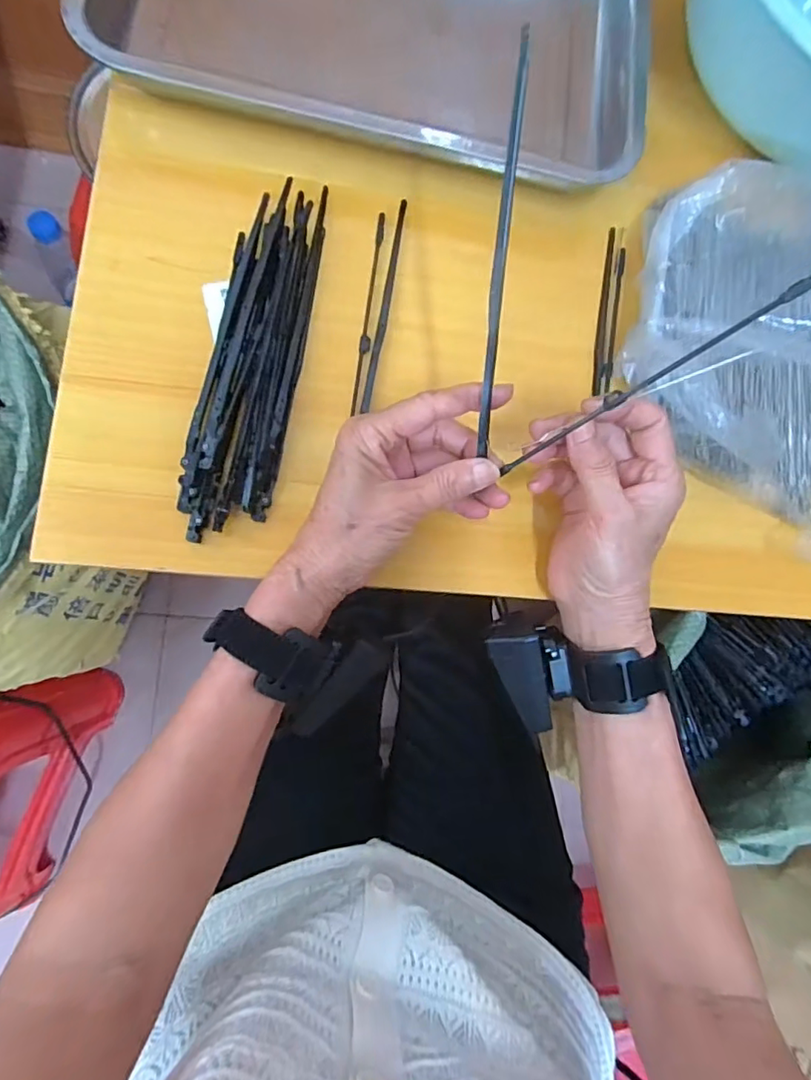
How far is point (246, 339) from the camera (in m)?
0.312
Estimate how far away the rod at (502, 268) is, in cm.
24.5
